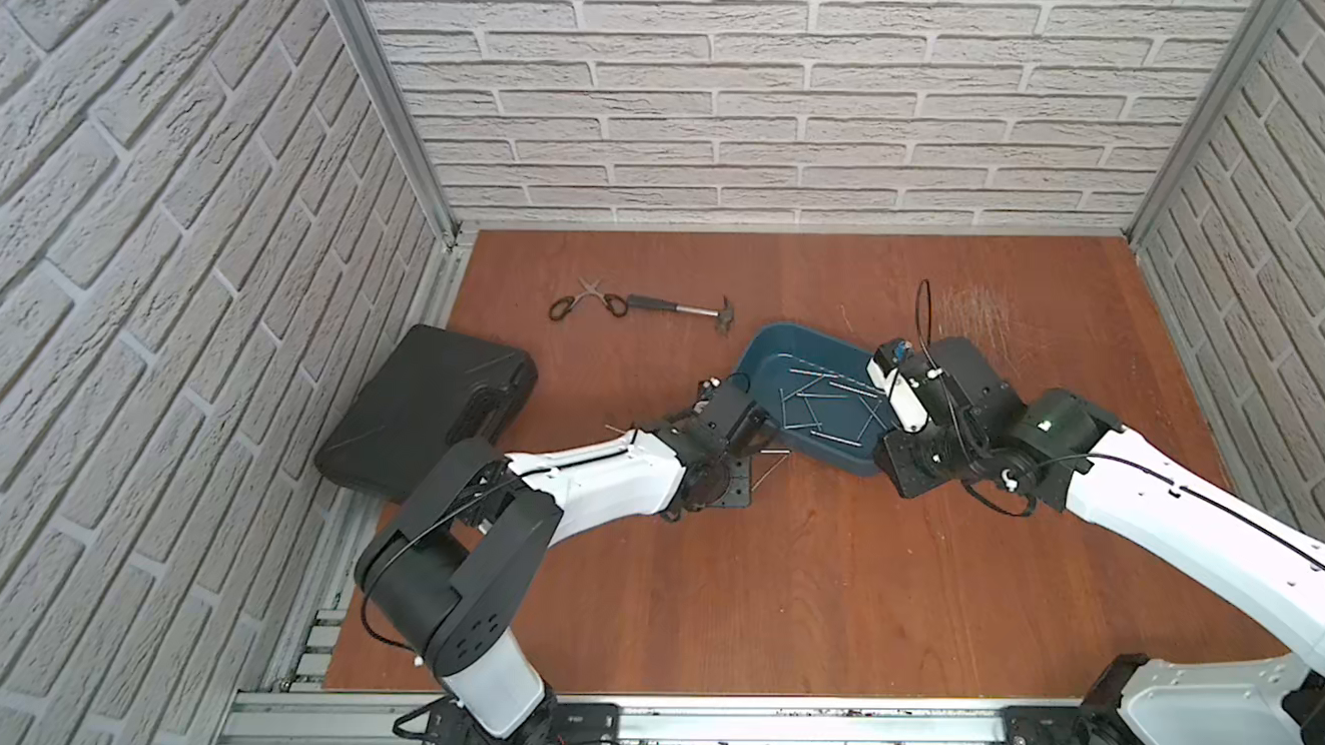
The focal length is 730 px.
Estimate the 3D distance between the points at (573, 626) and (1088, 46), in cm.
100.5
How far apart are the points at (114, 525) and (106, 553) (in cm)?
2.3
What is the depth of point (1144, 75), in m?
1.04
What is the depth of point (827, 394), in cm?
102.7
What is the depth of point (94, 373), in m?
0.60
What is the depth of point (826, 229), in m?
1.27
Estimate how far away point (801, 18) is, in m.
0.98
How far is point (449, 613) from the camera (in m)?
0.45
